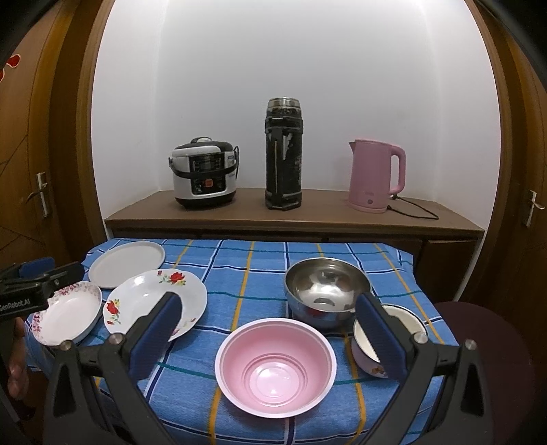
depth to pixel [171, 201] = 72.5 centimeters
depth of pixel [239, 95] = 74.3 centimeters
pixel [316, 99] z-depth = 73.1 centimeters
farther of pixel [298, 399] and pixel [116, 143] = pixel [116, 143]
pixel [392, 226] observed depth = 52.1 centimeters
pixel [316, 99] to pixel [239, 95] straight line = 32.7 centimeters
